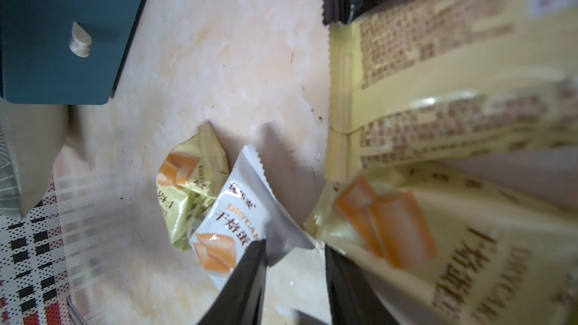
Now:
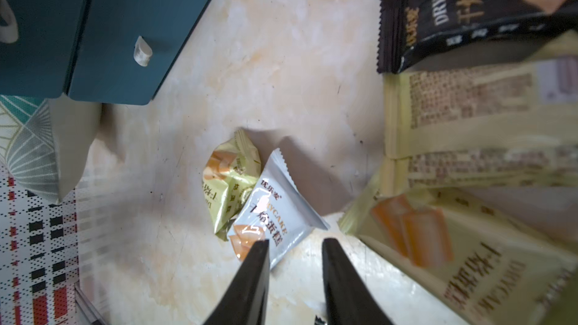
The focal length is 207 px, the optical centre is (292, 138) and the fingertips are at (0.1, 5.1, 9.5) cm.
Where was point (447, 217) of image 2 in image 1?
[421, 200]
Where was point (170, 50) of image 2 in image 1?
[117, 38]
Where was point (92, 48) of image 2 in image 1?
[17, 39]
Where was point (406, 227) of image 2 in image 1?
[376, 220]
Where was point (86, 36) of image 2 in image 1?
[5, 25]
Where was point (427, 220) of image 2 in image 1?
[397, 207]
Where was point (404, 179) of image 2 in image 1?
[356, 157]
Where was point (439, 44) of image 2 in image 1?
out of view
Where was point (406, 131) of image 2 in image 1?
[357, 95]
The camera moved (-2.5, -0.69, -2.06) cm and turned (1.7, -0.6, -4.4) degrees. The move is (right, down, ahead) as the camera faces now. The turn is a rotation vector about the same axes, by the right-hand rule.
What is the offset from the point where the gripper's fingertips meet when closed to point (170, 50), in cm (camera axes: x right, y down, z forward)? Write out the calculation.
In image 1: (117, 38)
Lens distortion: small
Corrected for the turn = (117, 38) rotated by (-1.7, 0.6, 4.4) degrees = (131, 34)
Shift in x = 131 − 170 = -39 px
Pixels from centre = 131 − 292 = -161 px
Depth = (focal length × move right − pixels from centre × move ahead) / shift = (207 × (-2.5) − (-161) × (-2.06)) / (-39) = (-517.5 − 331.66) / (-39) = -849.16 / (-39) = 21.8 cm
Right of the camera ≈ -12.9 cm
Down from the camera ≈ -8.7 cm
Offset = (right, down, depth) − fingertips = (-12.9, -8.7, 21.8) − (0.1, 5.1, 9.5) = (-13.0, -13.8, 12.3) cm
Is that point where the fingertips would close? no
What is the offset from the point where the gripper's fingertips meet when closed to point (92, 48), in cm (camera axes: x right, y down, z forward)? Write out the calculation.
In image 1: (17, 39)
Lens distortion: small
Corrected for the turn = (17, 39) rotated by (-1.7, 0.6, 4.4) degrees = (35, 28)
Shift in x = 35 − 92 = -57 px
Pixels from centre = 35 − 292 = -257 px
Depth = (focal length × move right − pixels from centre × move ahead) / shift = (207 × (-2.5) − (-257) × (-2.06)) / (-57) = (-517.5 − 529.42) / (-57) = -1046.92 / (-57) = 18.4 cm
Right of the camera ≈ -17.9 cm
Down from the camera ≈ -7.6 cm
Offset = (right, down, depth) − fingertips = (-17.9, -7.6, 18.4) − (0.1, 5.1, 9.5) = (-18.0, -12.7, 8.9) cm
Is that point where the fingertips would close? no
